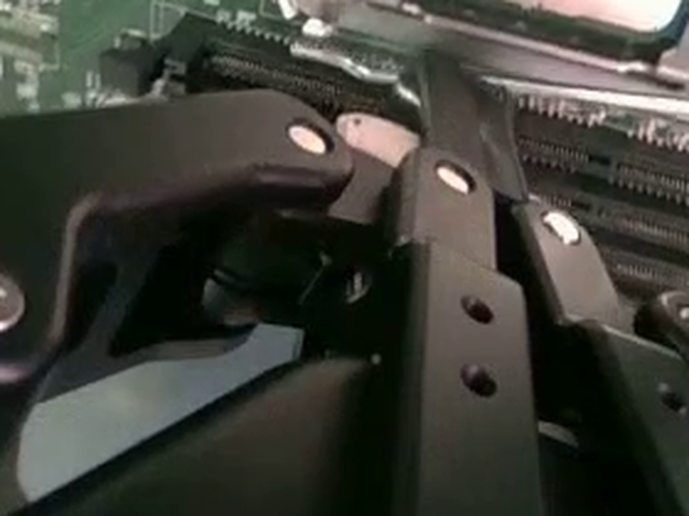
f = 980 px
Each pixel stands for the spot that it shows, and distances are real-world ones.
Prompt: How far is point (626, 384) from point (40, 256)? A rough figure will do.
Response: 6 cm

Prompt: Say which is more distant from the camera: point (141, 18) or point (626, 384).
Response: My answer is point (141, 18).

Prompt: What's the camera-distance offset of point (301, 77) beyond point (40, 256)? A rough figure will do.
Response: The gap is 8 cm.

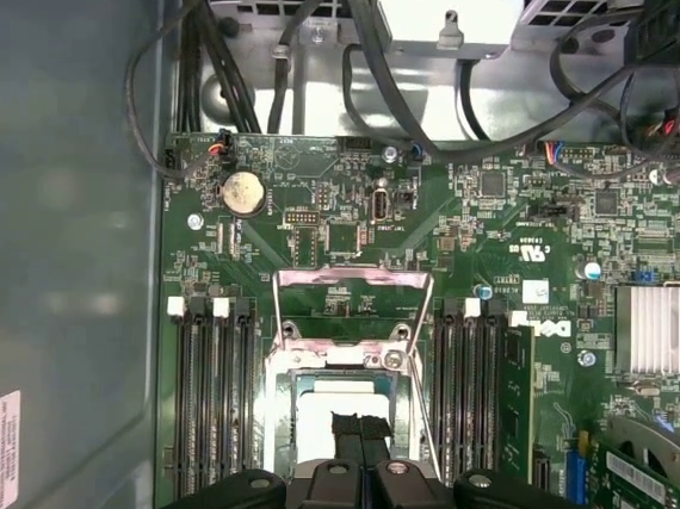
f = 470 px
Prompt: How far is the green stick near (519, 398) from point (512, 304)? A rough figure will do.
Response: 5 cm

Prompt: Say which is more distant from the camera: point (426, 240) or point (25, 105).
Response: My answer is point (426, 240).

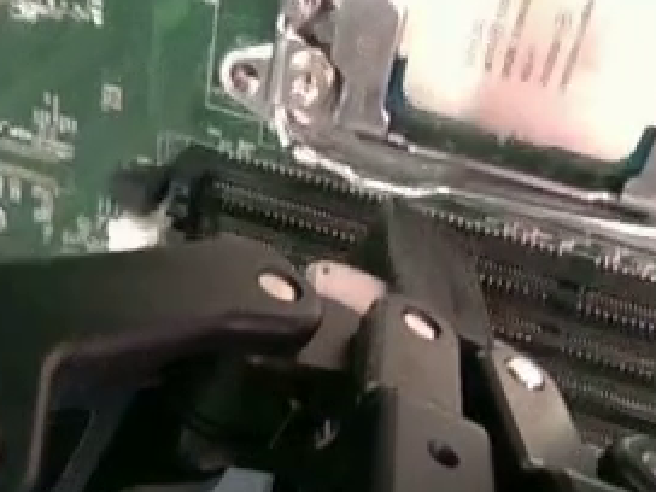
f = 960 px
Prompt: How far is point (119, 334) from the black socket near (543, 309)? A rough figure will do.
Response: 11 cm

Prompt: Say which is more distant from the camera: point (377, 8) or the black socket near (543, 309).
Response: My answer is the black socket near (543, 309).

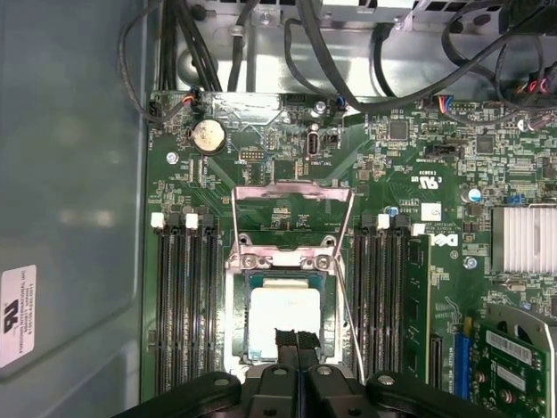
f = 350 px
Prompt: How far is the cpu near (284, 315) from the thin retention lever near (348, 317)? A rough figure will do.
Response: 4 cm

